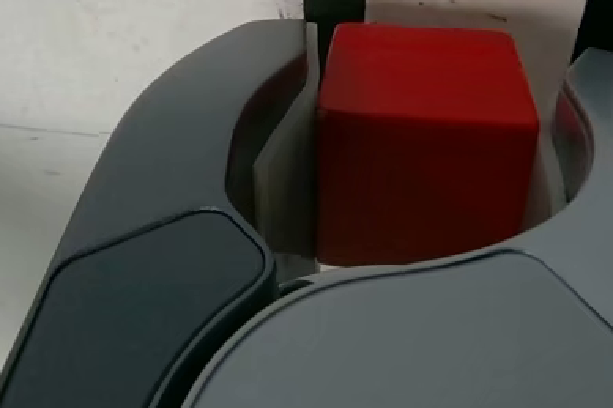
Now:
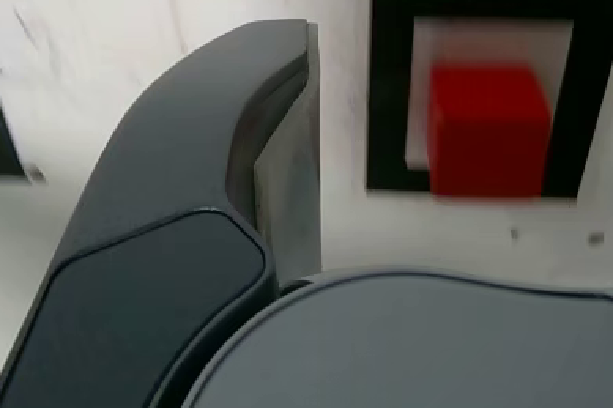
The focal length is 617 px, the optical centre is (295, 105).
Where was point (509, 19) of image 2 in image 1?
out of view
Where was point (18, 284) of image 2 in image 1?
out of view
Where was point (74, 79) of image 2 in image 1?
out of view
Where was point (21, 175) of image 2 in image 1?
out of view
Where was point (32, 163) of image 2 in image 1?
out of view
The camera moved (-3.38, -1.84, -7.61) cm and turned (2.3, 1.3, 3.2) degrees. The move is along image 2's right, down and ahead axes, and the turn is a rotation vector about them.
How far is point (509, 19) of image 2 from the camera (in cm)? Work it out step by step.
Same point in image 1: out of view, so can't triangulate
Depth by eye ≈ 23.4 cm
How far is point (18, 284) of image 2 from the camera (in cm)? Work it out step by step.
Same point in image 1: out of view, so can't triangulate
Depth by eye ≈ 35.1 cm
